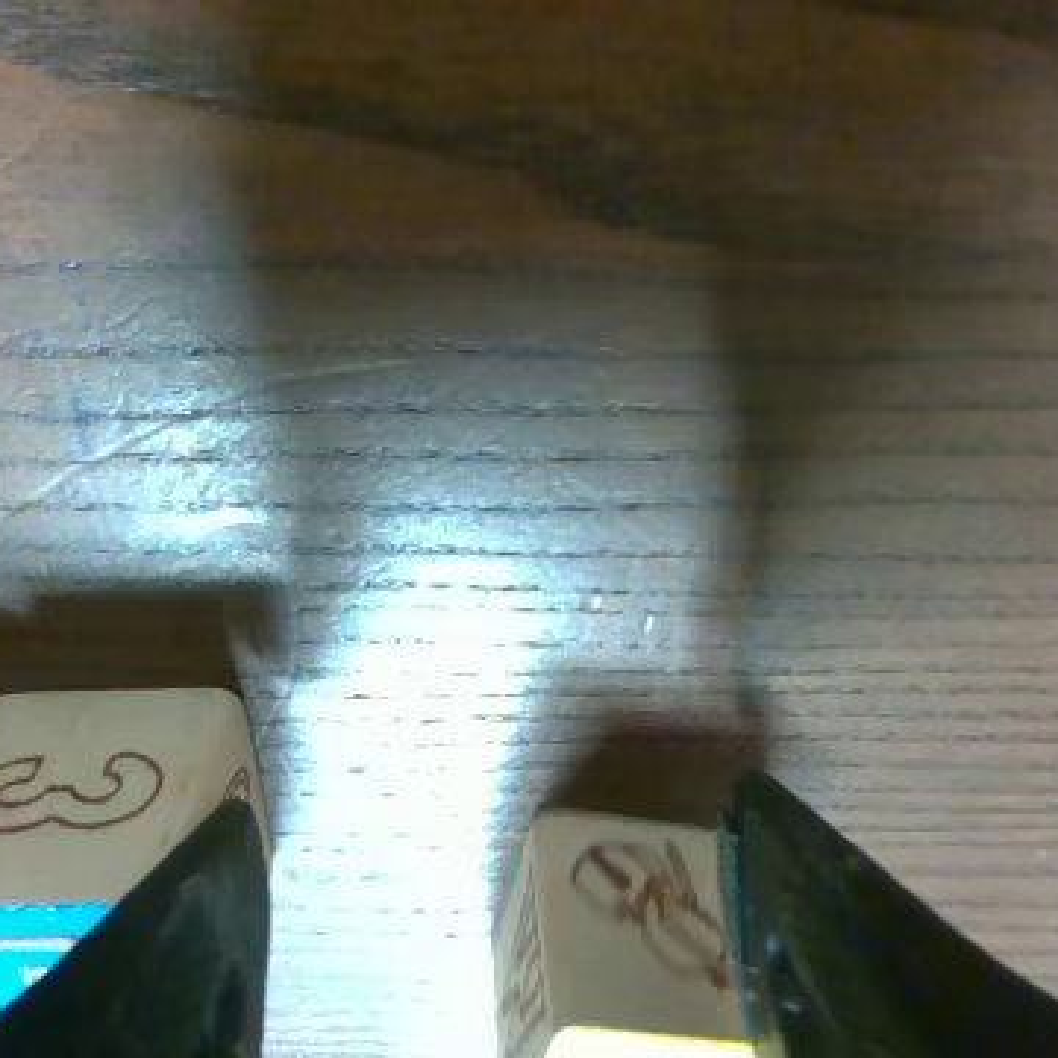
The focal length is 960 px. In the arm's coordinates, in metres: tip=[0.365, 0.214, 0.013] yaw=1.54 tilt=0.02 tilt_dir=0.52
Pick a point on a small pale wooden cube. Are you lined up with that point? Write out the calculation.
Small pale wooden cube: at (615, 985)
Spot straight below the gripper: (470, 736)
Gap right in the image ≈ 0.014 m
Gap up in the image ≈ -0.014 m
Image right, in the arm's axes = (cos(yaw), sin(yaw)) = (cos(1.54), sin(1.54)) = (0.031, 1.000)
Image up, in the arm's axes = (-sin(yaw), cos(yaw)) = (-1.000, 0.031)
Move = gap right × image right + gap up × image up = 0.014 × (0.031, 1.000) + (-0.014) × (-1.000, 0.031) = (0.014, 0.014) m
Target = tip + move = (0.365, 0.214) + (0.014, 0.014) = (0.379, 0.228) m
Length of the move = √(0.014² + 0.014²) = 0.01980 m
Lined up (within 0.02 m)? 0.01980 < 0.02, so yes
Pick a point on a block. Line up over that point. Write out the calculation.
Block: at (92, 774)
Spot straight below the gripper: (470, 736)
Gap right in the image ≈ -0.039 m
Gap up in the image ≈ 0.007 m, ignoring height (the point only appears below the landing spot because of the viewpoint)
Image right, in the arm's axes = (cos(yaw), sin(yaw)) = (cos(1.54), sin(1.54)) = (0.031, 1.000)
Image up, in the arm's axes = (-sin(yaw), cos(yaw)) = (-1.000, 0.031)
Move = gap right × image right + gap up × image up = -0.039 × (0.031, 1.000) + 0.007 × (-1.000, 0.031) = (-0.008, -0.039) m
Target = tip + move = (0.365, 0.214) + (-0.008, -0.039) = (0.357, 0.175) m
Length of the move = √((-0.008)² + (-0.039)²) = 0.040 m
Lined up already (within 0.02 m)? 0.040 ≥ 0.02, so no
